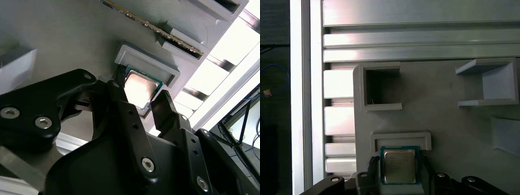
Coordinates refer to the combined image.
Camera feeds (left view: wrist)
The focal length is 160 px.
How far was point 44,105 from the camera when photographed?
2.88 inches

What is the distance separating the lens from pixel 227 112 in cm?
18.8

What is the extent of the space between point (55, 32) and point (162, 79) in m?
0.102

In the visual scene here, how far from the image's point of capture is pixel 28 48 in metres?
0.142

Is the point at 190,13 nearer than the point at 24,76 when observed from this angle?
Yes

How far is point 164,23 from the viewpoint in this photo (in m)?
0.131

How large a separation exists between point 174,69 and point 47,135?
11.4 centimetres

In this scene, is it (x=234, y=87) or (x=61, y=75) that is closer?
(x=61, y=75)

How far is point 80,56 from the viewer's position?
147mm

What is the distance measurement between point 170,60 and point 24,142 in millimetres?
127

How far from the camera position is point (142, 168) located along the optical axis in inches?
2.38

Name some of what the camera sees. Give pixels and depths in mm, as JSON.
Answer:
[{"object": "memory stick", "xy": [150, 26], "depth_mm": 111}]

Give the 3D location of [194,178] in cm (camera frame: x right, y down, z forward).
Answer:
(2.7, 3.4, 6.7)

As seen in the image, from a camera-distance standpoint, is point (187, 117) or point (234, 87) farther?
point (187, 117)

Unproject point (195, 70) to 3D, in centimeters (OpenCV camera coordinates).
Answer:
(6.3, -2.5, 15.5)

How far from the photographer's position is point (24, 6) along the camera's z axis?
12.6 cm

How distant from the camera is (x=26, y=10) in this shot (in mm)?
127

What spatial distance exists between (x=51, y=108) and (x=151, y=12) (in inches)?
4.13
